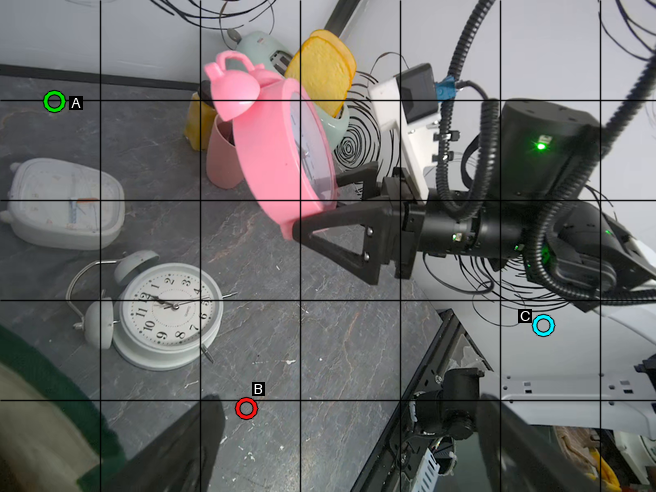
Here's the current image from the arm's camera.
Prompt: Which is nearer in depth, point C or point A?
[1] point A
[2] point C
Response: [1]

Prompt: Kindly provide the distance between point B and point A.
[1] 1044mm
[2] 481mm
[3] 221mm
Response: [2]

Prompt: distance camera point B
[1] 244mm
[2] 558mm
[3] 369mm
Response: [3]

